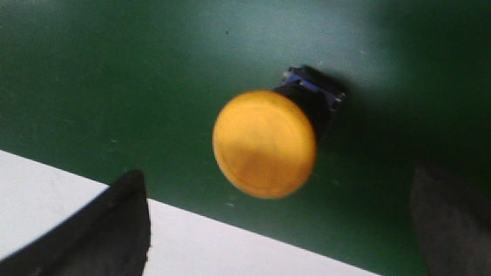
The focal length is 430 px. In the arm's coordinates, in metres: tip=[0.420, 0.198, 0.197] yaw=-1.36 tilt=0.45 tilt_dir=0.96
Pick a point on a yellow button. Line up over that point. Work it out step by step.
Yellow button: at (264, 136)
Going straight down, the gripper lands at: (310, 176)
Error right in the image ≈ -0.016 m
Error up in the image ≈ 0.013 m
Image right, in the arm's axes = (cos(yaw), sin(yaw)) = (cos(-1.36), sin(-1.36)) = (0.209, -0.978)
Image up, in the arm's axes = (-sin(yaw), cos(yaw)) = (0.978, 0.209)
Move = error right × image right + error up × image up = -0.016 × (0.209, -0.978) + 0.013 × (0.978, 0.209) = (0.009, 0.018) m
Target = tip + move = (0.420, 0.198) + (0.009, 0.018) = (0.429, 0.216) m
Length of the move = √(0.009² + 0.018²) = 0.02012 m
Already lined up (within 0.02 m)? 0.02012 ≥ 0.02, so no
